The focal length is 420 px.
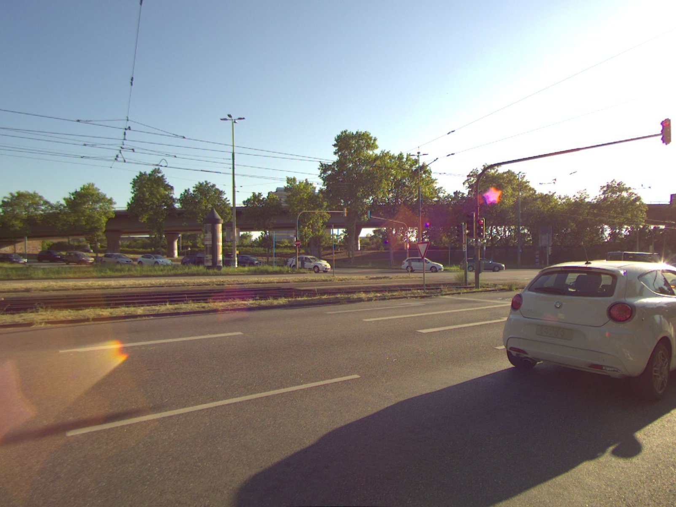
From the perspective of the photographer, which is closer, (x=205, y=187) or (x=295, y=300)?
(x=295, y=300)

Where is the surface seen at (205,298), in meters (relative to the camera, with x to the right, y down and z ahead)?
(-4.40, 1.46, 13.87)

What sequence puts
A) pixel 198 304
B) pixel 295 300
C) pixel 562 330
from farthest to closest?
pixel 295 300, pixel 198 304, pixel 562 330

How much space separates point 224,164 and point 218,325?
34.1 meters

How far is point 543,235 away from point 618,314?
66115 mm

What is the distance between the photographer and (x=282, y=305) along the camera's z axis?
39.7 ft

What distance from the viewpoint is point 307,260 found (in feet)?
131

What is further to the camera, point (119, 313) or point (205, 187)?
point (205, 187)

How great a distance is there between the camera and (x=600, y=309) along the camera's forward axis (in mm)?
4502

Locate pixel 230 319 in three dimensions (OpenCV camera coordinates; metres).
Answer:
(-2.41, 1.41, 9.34)

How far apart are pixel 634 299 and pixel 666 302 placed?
644 millimetres

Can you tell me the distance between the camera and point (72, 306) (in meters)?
10.7

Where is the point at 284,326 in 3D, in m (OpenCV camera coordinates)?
(-1.07, 1.42, 8.41)

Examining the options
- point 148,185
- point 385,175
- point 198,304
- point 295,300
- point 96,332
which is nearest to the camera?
point 96,332

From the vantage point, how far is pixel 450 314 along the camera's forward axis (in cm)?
1027

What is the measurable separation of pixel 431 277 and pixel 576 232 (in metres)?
64.5

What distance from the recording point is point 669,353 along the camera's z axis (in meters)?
4.83

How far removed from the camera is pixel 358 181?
51.3 meters

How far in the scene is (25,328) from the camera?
27.4 feet

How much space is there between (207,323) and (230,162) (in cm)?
3396

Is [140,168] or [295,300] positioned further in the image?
[140,168]

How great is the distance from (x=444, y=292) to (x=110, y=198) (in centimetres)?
8041

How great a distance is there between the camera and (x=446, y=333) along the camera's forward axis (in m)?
7.72
